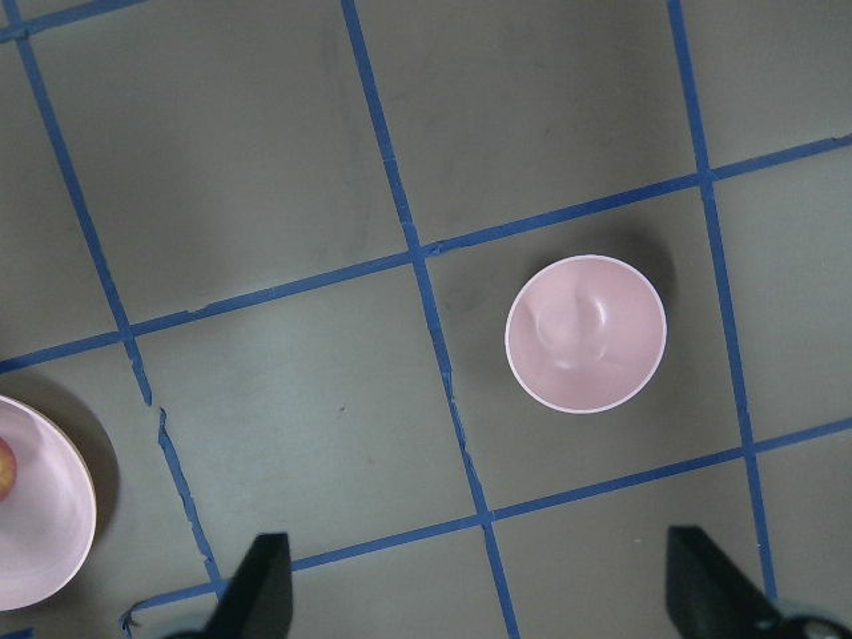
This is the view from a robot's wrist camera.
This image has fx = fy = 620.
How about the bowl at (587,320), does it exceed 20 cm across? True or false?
False.
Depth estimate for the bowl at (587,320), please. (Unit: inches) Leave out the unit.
20.0
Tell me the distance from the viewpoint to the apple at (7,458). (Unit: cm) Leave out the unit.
50.0
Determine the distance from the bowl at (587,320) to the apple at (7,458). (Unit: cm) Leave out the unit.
48.6
